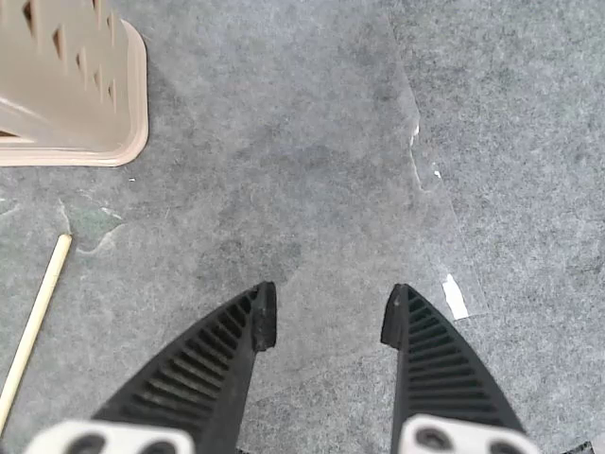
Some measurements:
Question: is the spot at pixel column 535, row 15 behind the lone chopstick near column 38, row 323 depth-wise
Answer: Yes

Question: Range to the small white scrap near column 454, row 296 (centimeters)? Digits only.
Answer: 24.0

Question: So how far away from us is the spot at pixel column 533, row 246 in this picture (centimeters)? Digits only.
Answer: 24.6

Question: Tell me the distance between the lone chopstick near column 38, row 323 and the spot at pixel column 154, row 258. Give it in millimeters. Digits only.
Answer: 63

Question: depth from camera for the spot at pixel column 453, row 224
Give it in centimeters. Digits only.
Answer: 24.0

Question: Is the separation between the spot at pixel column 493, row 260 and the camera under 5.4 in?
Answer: No

